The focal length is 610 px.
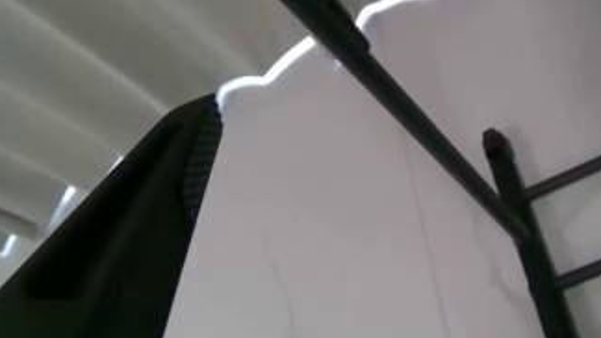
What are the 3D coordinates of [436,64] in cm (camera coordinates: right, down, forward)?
(25.5, -19.5, 108.1)

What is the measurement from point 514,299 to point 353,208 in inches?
13.29

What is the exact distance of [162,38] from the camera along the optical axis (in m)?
1.276

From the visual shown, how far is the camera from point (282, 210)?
1.150 meters

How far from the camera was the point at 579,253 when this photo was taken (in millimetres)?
764

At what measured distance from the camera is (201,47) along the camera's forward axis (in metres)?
1.305

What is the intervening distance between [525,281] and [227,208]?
645 mm

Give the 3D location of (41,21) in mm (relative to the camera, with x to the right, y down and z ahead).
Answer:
(-469, -275, 1181)

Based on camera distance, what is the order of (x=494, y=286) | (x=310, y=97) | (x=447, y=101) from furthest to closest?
(x=310, y=97)
(x=447, y=101)
(x=494, y=286)

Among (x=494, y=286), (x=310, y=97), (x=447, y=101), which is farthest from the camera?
(x=310, y=97)

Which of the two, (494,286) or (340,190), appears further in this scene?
(340,190)

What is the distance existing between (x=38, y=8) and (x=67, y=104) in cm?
23.9

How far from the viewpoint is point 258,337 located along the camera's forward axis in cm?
105.0

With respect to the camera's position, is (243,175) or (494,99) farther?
(243,175)

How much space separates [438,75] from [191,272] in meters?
0.601

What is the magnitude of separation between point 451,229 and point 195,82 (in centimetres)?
70.5

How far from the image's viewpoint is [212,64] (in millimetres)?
1345

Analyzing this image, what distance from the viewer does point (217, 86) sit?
4.538 feet

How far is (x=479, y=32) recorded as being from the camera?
1052mm

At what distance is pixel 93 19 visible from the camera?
1209mm

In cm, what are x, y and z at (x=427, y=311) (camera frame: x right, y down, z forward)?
(18.9, 20.8, 87.4)

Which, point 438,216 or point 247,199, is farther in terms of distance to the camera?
point 247,199

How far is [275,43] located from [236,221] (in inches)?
15.32
